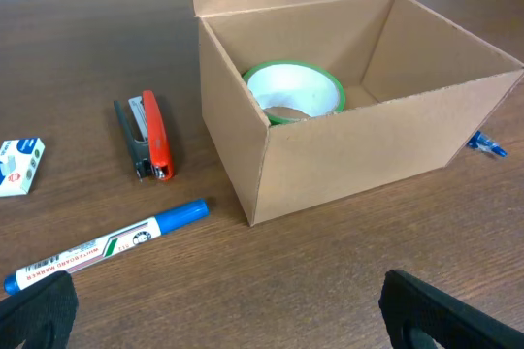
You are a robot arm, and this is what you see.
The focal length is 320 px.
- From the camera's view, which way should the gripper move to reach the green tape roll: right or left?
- right
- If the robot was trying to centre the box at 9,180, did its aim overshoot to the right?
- yes
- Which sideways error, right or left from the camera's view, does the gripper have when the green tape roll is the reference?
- left
